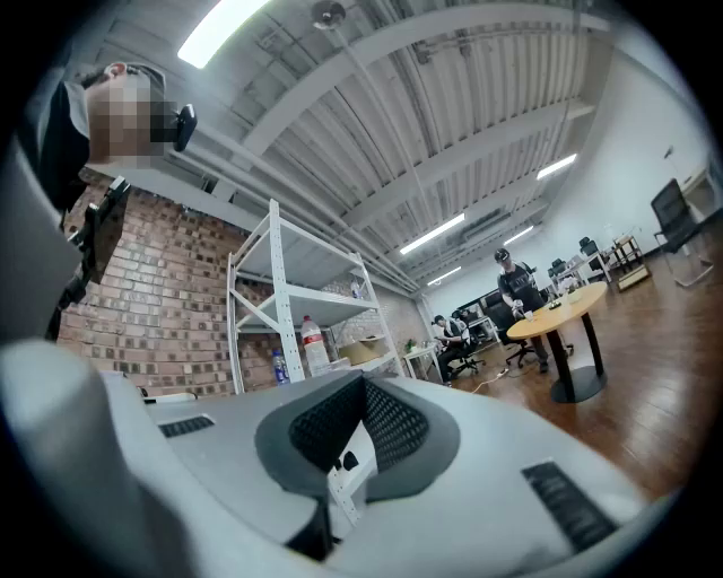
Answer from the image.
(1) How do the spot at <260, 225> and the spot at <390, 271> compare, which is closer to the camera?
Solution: spot at <260, 225>
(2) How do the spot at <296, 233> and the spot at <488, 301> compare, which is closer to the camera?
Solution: spot at <296, 233>
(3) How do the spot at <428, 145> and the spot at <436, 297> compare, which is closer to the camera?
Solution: spot at <428, 145>
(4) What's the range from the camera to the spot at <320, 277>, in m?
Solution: 1.60
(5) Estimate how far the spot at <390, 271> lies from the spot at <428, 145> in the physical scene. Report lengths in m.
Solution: 2.61
